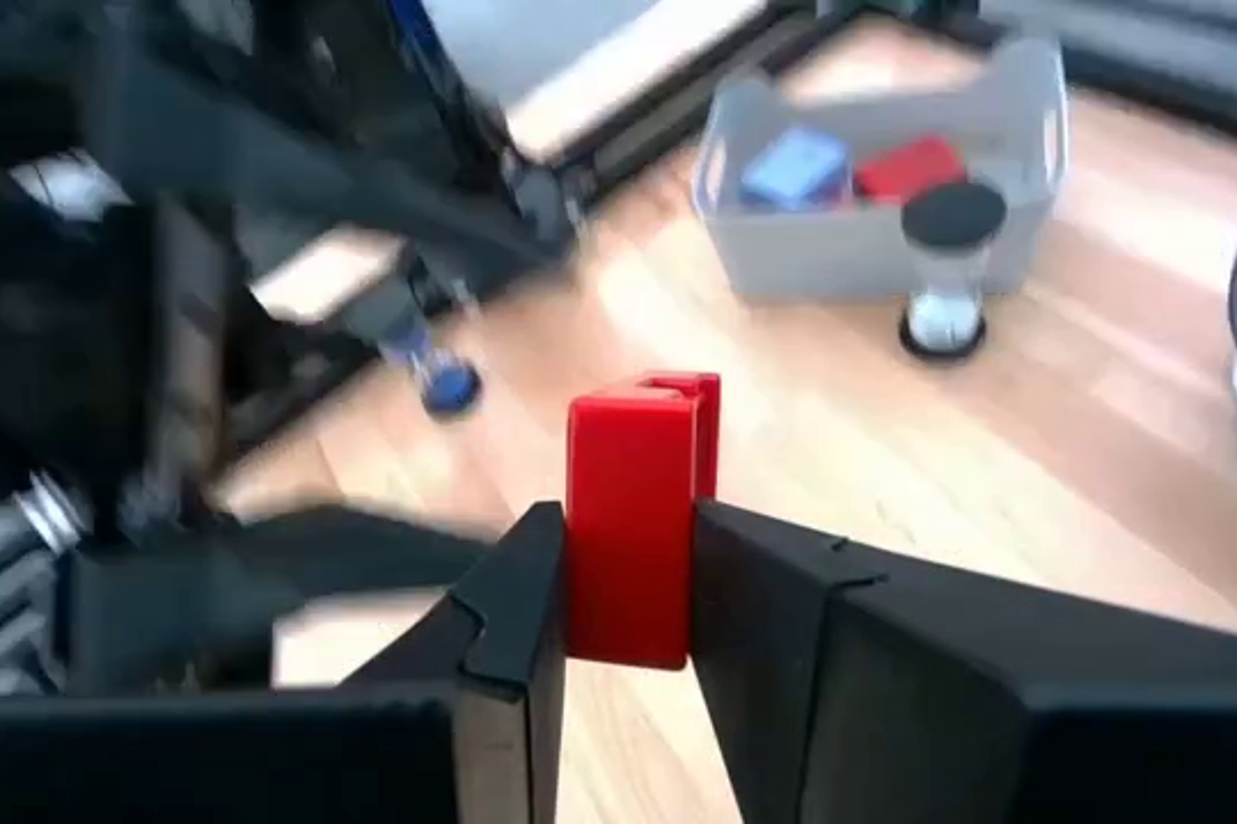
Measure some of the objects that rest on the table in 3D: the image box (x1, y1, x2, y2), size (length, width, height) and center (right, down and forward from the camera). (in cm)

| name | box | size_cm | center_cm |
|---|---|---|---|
| hourglass | [900, 181, 1006, 362] | [4.6, 3.6, 9.9] | [17.6, -6.8, 41.4] |

